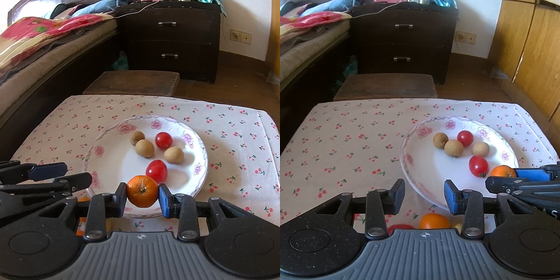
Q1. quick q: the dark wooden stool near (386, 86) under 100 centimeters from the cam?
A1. Yes

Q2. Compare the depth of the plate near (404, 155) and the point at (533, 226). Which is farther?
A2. The plate near (404, 155)

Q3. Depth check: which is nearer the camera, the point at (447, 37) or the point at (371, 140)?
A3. The point at (371, 140)

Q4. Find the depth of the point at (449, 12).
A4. 65.4 centimeters

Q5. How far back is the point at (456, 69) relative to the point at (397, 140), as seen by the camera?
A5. 90.0 centimeters

